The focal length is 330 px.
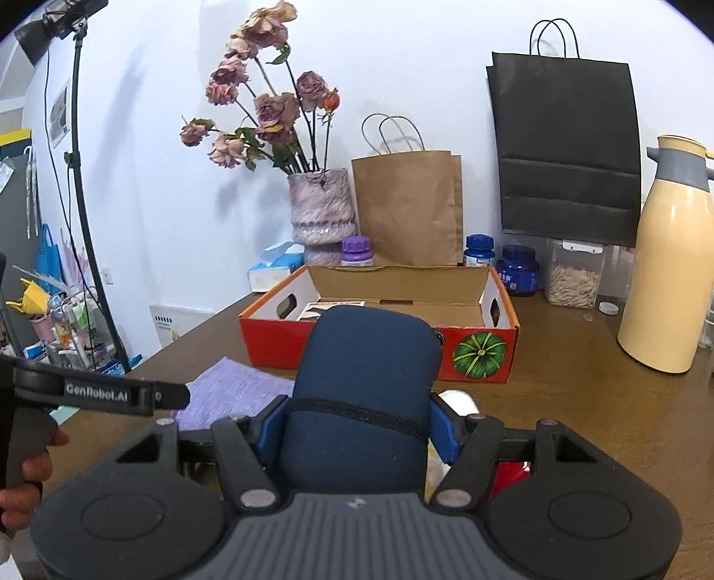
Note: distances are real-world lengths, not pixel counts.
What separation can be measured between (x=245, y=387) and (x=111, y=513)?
0.280 metres

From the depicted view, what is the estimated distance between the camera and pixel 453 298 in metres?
0.543

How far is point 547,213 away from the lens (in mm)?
465

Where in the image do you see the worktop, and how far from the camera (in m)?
[558,402], 0.290 m

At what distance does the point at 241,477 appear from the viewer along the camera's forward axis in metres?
0.058

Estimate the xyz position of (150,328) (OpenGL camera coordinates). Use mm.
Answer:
(-909, -147, -1251)

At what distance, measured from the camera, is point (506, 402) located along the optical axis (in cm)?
30.6

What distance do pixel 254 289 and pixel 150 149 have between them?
0.723m

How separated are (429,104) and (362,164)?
7.39 inches

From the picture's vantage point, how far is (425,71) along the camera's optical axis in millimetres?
554

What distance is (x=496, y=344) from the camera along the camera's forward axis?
1.047 feet

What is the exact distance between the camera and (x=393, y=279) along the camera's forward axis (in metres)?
0.559

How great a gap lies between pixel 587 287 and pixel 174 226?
1140 mm

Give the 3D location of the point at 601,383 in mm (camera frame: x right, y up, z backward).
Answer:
(291, -103, -305)

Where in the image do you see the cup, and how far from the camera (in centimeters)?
[363, 393], 11.7 centimeters

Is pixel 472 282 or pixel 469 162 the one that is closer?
pixel 472 282

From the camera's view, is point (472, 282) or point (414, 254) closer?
point (472, 282)

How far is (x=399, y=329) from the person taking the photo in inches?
5.49

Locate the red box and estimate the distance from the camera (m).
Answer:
(480,353), 0.328 m

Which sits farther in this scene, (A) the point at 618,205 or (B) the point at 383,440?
(A) the point at 618,205
